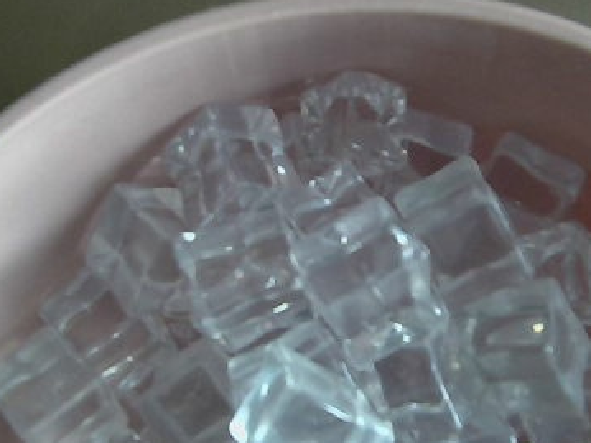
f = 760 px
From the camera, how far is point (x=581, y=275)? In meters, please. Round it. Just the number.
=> 0.17
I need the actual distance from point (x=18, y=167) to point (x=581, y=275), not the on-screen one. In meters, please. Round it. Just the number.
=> 0.12
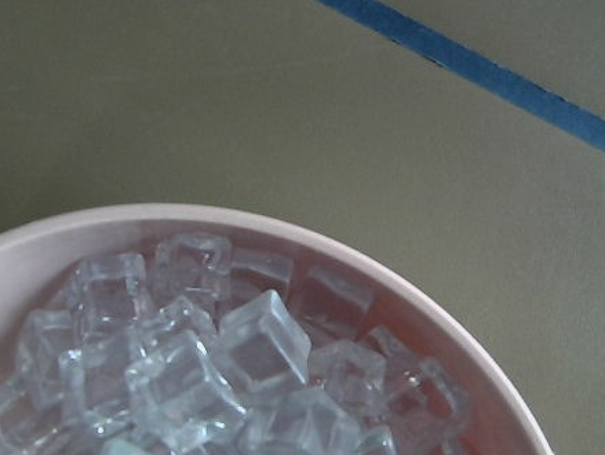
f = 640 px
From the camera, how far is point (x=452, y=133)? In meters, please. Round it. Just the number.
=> 0.24
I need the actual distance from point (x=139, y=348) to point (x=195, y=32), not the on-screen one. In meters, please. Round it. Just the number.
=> 0.12
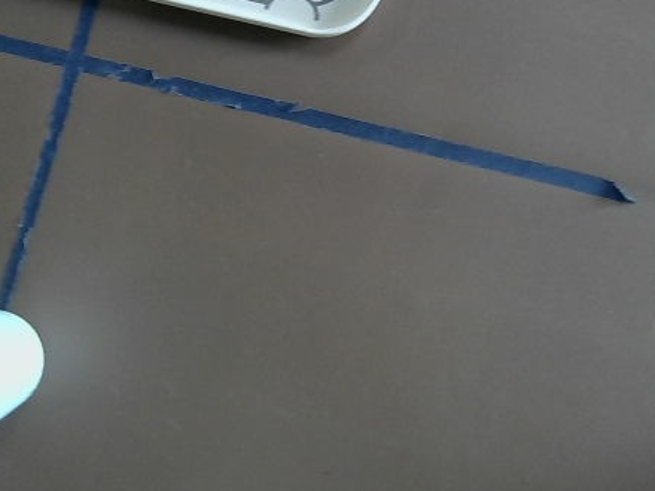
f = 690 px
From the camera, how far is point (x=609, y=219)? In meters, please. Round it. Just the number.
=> 0.37
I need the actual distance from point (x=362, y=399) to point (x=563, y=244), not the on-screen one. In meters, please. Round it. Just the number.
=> 0.14
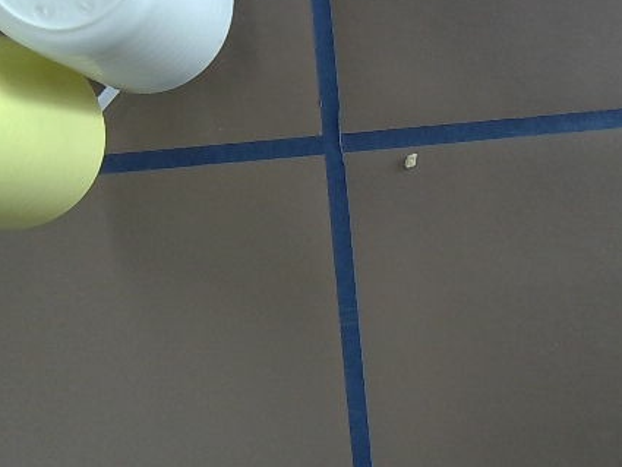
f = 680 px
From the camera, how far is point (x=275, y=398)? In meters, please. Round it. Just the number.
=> 0.36
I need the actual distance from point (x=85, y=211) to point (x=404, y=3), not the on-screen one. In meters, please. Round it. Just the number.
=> 0.19
